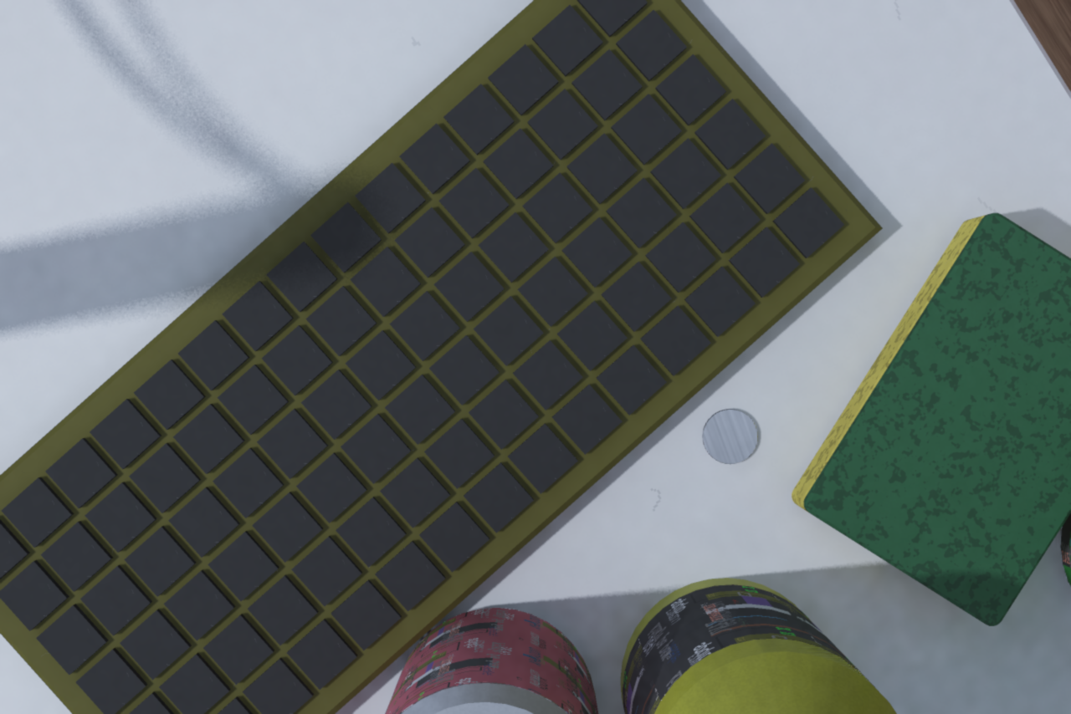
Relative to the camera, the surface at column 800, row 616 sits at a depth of 479 mm.
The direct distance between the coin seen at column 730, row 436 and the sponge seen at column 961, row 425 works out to 75 mm.
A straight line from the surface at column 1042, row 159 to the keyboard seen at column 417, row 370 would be 218 mm long.
